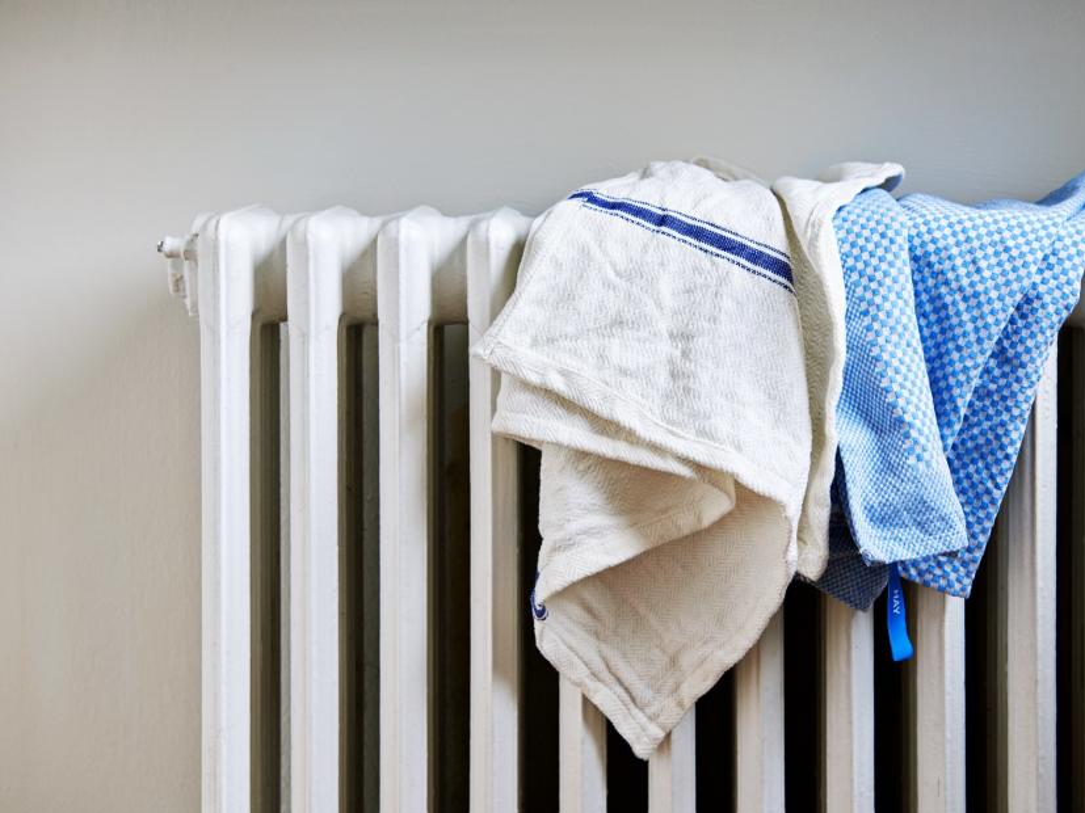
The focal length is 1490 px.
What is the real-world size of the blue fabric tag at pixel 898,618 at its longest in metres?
0.06 m
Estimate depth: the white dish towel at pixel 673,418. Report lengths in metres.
0.79 m
